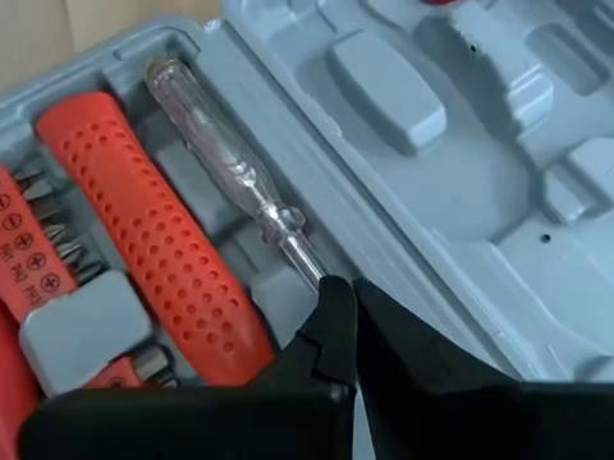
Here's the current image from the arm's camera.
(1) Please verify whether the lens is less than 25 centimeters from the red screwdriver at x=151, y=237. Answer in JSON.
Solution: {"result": true}
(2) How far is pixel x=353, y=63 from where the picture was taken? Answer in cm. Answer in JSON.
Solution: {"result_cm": 14.8}
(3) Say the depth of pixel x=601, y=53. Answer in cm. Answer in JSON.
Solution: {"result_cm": 15.7}
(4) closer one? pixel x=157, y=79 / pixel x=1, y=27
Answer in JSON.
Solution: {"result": "pixel x=157, y=79"}
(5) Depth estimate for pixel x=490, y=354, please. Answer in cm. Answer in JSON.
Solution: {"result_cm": 11.2}
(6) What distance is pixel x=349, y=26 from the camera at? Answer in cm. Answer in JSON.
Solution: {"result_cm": 15.9}
